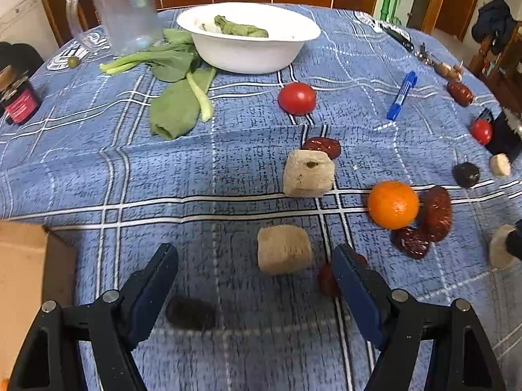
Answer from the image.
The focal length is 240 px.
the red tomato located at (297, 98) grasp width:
3.3 centimeters.
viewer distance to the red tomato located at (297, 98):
19.0 centimeters.
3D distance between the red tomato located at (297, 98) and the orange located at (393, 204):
11.5 centimeters.
